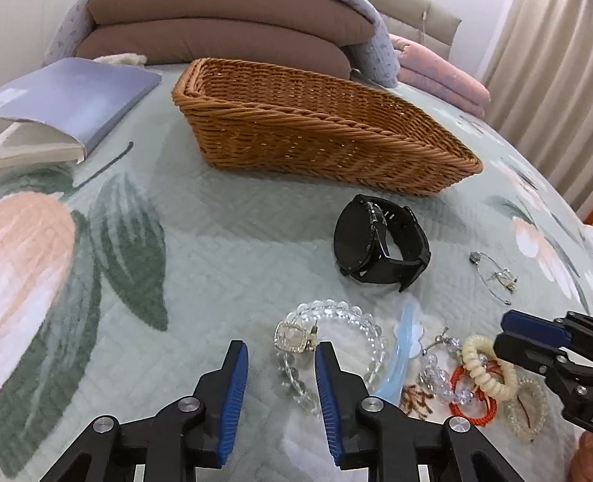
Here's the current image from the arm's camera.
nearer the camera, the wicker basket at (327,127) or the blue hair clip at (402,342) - the blue hair clip
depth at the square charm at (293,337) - 13 cm
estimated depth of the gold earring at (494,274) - 23 cm
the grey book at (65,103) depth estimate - 20 cm
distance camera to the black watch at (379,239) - 15 cm
